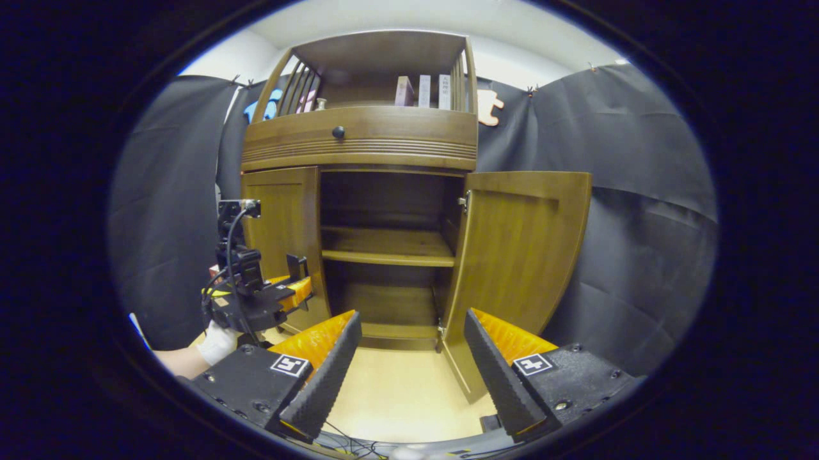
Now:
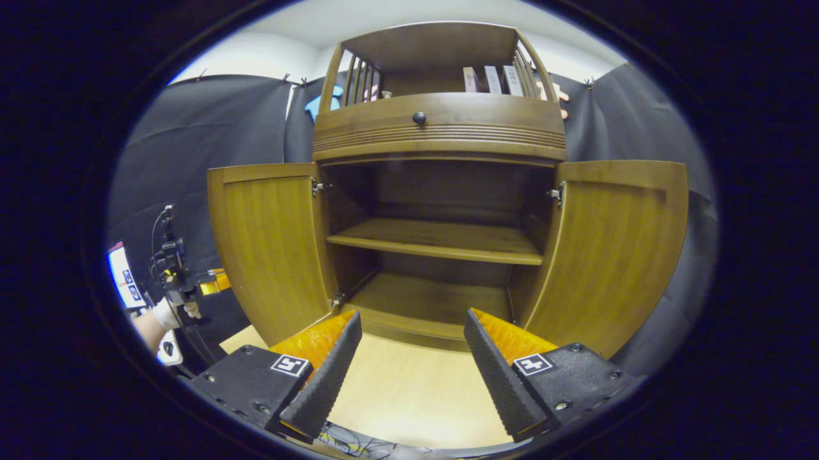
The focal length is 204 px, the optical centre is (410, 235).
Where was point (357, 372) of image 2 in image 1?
hidden
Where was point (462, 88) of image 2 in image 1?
[392, 98]
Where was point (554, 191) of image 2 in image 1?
[461, 199]
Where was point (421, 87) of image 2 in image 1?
[355, 94]
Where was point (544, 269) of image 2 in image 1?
[455, 270]
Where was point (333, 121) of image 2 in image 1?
[262, 132]
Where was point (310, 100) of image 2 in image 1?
[250, 103]
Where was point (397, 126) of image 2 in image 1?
[319, 140]
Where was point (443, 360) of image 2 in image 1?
[380, 359]
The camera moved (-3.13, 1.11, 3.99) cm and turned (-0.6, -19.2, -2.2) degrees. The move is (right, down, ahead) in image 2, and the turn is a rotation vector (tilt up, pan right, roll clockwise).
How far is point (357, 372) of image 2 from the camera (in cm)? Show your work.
In image 1: hidden, so can't triangulate
Depth ≈ 40.3 cm
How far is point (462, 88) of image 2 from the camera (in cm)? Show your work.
In image 1: (392, 98)
Lens distortion: too large to triangulate
Depth ≈ 60.3 cm
